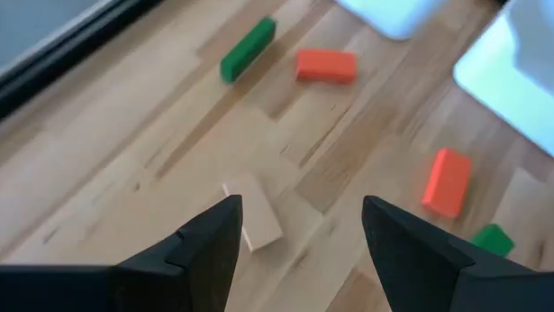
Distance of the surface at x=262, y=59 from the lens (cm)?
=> About 31.2 centimetres from the camera.
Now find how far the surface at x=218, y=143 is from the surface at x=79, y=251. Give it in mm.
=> Somewhere around 143 millimetres.
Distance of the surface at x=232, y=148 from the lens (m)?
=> It's roughly 0.276 metres from the lens.
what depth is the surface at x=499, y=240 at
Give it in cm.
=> It's roughly 25.9 centimetres from the lens.
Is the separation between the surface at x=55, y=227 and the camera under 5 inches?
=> no
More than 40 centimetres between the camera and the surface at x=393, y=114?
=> no
